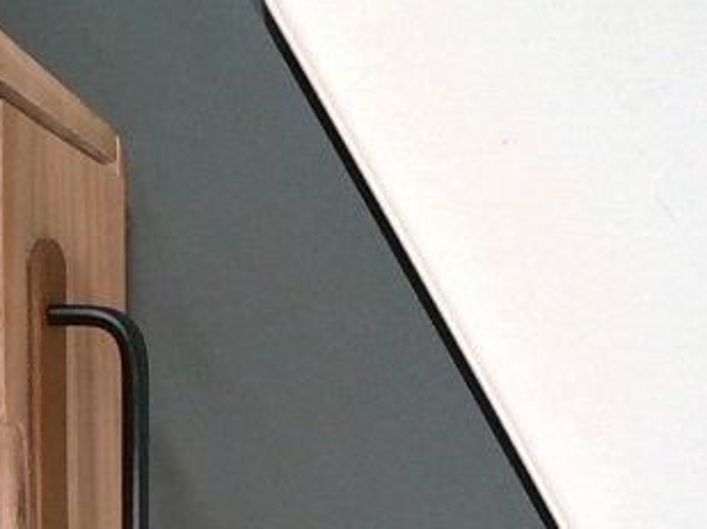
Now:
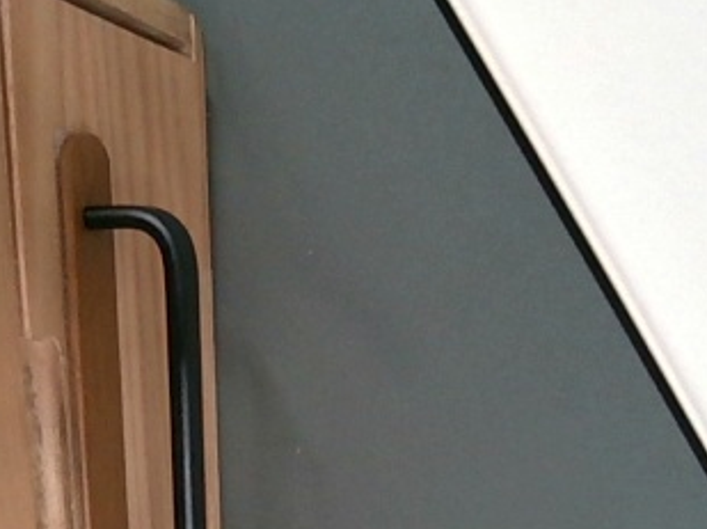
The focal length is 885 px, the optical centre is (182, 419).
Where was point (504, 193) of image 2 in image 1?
[389, 306]
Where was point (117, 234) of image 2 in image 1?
[71, 330]
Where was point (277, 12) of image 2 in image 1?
[194, 140]
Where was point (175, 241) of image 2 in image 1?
[131, 339]
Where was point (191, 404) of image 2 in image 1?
[141, 485]
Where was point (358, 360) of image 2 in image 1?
[261, 449]
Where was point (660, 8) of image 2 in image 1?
[511, 162]
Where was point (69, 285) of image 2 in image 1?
[34, 374]
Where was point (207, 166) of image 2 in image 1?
[125, 269]
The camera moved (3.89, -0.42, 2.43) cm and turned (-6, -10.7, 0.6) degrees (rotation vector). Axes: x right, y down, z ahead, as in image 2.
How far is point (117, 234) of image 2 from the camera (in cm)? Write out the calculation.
In image 1: (71, 330)
Lens distortion: small
Corrected for the turn = (71, 330) rotated by (6, 10.7, -0.6) degrees = (235, 236)
Shift in x = 235 - 117 = 118 px
Pixels from centre = 235 - 182 = 53 px
Depth = (focal length * move right - pixels from centre * move ahead) / shift = (885 * 3.89 - 53 * 2.43) / 118 = (3442.65 - 128.79) / 118 = 3313.86 / 118 = 28.1 cm
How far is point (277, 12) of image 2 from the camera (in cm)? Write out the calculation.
In image 1: (194, 140)
Lens distortion: small
Corrected for the turn = (194, 140) rotated by (6, 10.7, -0.6) degrees = (362, 26)
Shift in x = 362 - 277 = 85 px
Pixels from centre = 362 - 182 = 180 px
Depth = (focal length * move right - pixels from centre * move ahead) / shift = (885 * 3.89 - 180 * 2.43) / 85 = (3442.65 - 437.4) / 85 = 3005.25 / 85 = 35.4 cm
